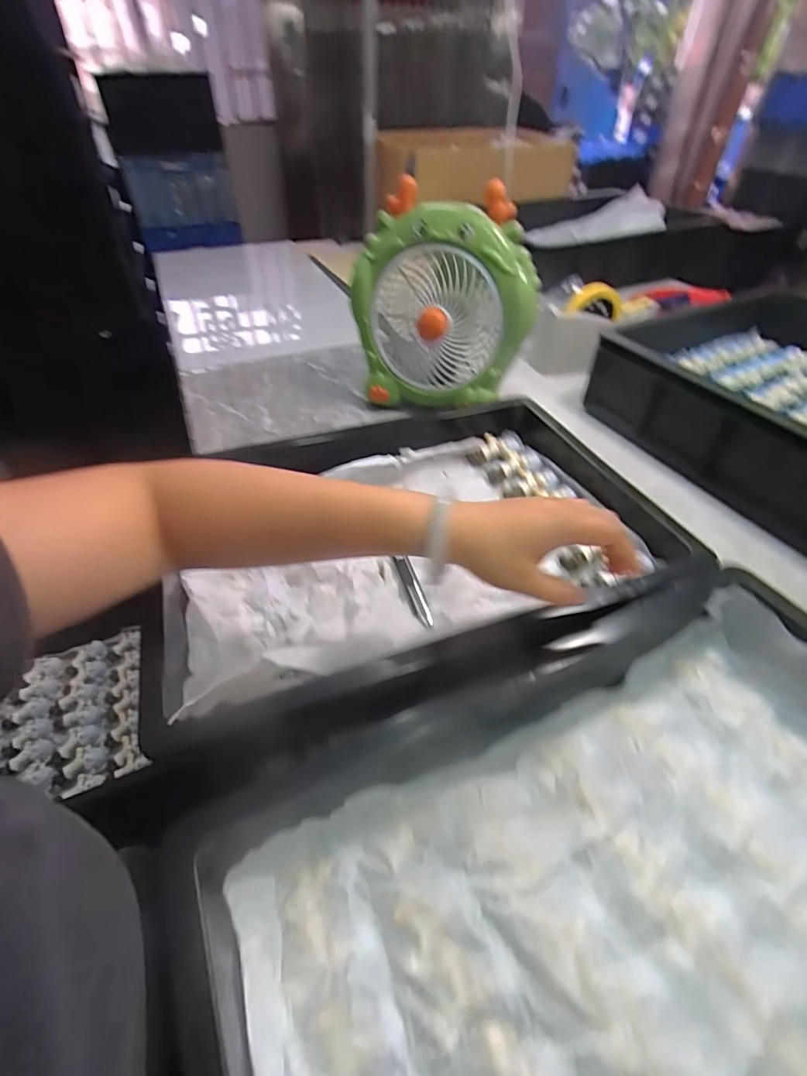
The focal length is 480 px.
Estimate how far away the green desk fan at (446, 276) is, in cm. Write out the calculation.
Edge pixels: (406, 173), (406, 406)
Physical span: about 33.2 cm
Span in pixels = 406 - 173 = 233 px
Distance = focal length * physical span / span in pixels = 480 * 33.2 / 233 = 68.4 cm
